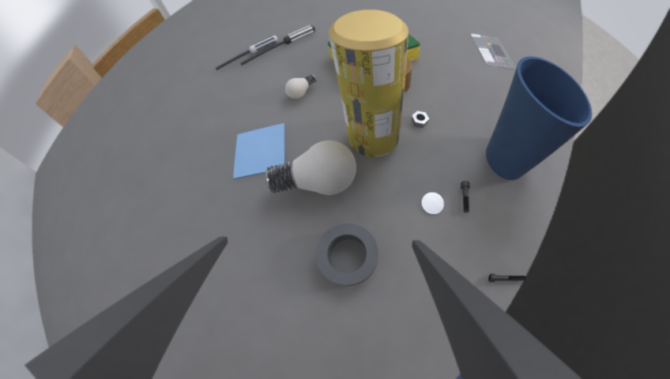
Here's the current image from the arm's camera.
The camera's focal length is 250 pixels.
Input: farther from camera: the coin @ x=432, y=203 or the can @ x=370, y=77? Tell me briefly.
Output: The coin, by depth.
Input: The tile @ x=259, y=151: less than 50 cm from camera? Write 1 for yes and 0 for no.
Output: 1
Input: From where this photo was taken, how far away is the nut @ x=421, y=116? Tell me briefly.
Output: Estimated at 26.0 cm.
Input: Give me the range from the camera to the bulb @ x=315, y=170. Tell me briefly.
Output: 20.5 cm.
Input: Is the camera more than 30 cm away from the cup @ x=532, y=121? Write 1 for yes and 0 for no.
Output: 0
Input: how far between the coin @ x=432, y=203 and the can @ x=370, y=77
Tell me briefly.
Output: Straight line: 12.8 cm.
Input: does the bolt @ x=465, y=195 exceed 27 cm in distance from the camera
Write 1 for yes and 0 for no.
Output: 0
